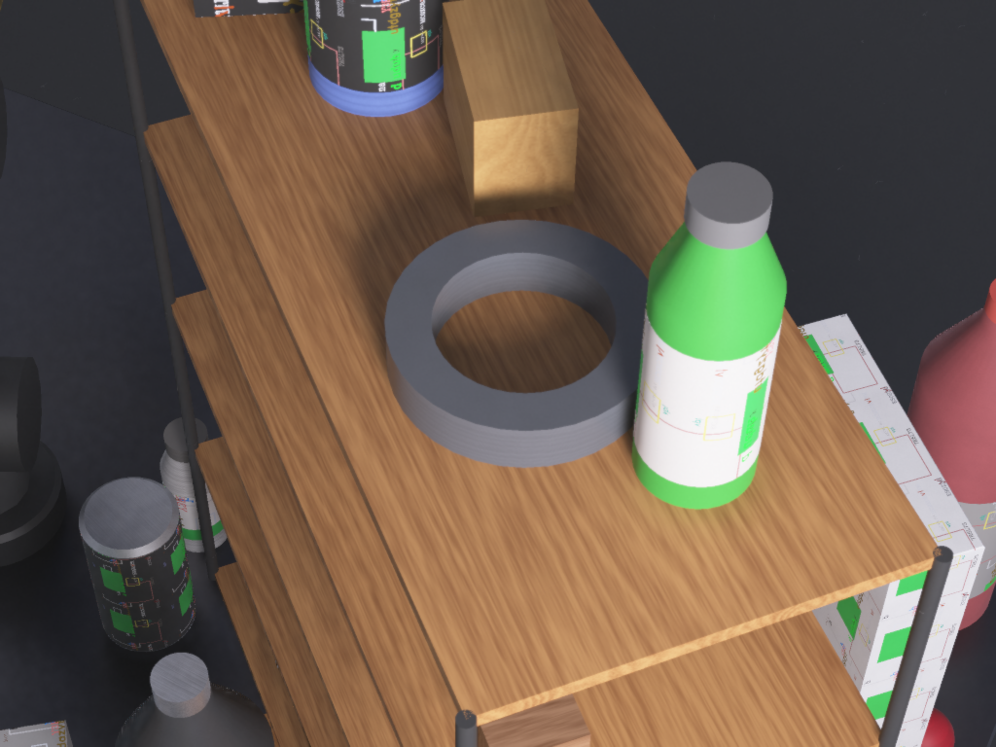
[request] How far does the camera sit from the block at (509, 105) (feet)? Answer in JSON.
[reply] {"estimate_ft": 3.0}
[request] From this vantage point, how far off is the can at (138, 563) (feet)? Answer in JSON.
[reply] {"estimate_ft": 4.6}
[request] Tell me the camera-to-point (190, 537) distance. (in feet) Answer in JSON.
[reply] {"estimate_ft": 5.0}
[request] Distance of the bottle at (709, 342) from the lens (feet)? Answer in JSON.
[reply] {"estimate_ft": 2.5}
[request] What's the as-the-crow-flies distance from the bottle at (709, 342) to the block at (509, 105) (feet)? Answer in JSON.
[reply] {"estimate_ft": 0.6}
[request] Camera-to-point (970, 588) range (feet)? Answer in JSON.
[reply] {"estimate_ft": 4.1}
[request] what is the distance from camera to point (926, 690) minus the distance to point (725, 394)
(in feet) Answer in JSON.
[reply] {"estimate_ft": 1.7}
